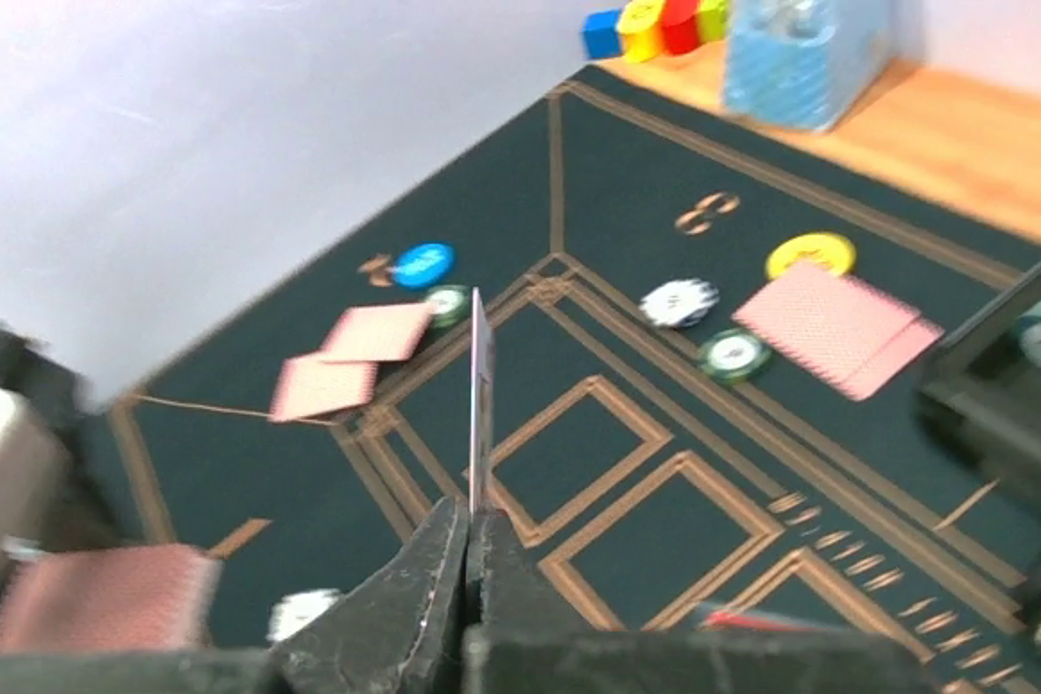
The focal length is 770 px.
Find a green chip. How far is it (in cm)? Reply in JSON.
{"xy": [735, 354], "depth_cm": 48.2}
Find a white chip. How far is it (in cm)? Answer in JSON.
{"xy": [681, 300], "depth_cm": 52.3}
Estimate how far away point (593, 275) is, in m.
0.583
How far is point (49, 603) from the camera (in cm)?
28.1
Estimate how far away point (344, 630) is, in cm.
8.4
